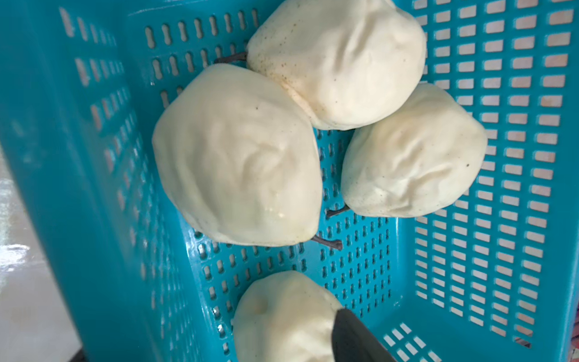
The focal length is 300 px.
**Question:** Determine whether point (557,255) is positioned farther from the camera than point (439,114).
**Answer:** Yes.

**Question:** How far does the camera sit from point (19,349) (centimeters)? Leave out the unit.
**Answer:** 14.3

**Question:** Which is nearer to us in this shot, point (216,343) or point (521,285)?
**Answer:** point (216,343)

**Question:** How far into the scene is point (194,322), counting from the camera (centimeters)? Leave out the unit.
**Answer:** 18.5

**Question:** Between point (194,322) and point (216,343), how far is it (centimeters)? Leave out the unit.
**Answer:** 3.6

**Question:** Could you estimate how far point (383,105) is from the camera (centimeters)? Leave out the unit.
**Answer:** 15.5

